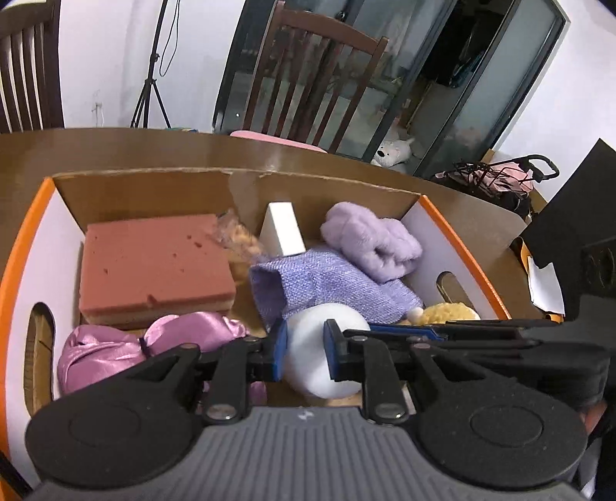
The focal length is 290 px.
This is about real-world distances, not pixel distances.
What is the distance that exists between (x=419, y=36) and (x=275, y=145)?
1.783 m

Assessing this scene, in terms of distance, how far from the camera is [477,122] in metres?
1.906

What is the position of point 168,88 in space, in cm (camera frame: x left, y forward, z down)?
(76.5, 125.7, -94.0)

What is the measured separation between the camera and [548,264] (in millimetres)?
432

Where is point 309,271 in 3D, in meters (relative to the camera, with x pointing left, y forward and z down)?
(-0.002, 0.190, 0.009)

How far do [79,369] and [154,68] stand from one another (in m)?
1.598

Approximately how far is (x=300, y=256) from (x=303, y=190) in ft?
0.191

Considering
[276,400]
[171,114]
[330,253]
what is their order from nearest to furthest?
[276,400] → [330,253] → [171,114]

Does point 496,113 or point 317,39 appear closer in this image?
point 317,39

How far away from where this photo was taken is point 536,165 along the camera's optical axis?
5.001ft

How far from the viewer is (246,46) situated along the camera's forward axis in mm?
1279

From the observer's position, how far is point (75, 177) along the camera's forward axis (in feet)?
0.454

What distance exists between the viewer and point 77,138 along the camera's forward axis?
0.846ft

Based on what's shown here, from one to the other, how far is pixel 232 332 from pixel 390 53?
1986 millimetres

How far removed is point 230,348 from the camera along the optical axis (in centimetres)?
9.5

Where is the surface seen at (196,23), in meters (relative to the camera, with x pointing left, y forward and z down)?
(0.554, 1.015, -1.185)

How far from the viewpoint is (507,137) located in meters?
1.932

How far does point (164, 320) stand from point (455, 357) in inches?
5.35

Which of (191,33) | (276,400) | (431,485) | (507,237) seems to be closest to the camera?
(431,485)

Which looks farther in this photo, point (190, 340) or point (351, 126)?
point (351, 126)

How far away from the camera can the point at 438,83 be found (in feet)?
7.330

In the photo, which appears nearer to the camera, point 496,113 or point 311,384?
point 311,384

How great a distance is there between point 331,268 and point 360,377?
0.105m
